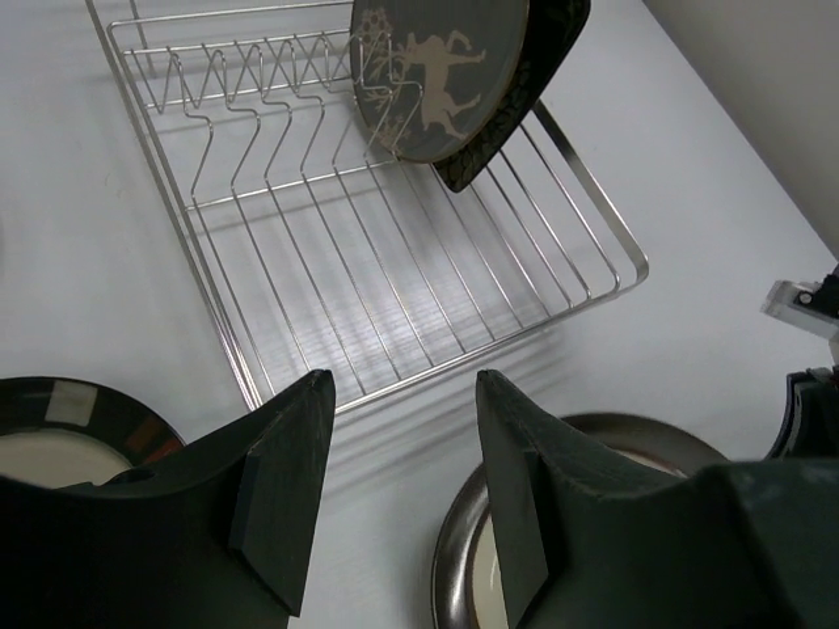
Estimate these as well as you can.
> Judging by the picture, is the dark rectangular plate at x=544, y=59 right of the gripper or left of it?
Right
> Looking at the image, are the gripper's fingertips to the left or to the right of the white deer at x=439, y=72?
Left
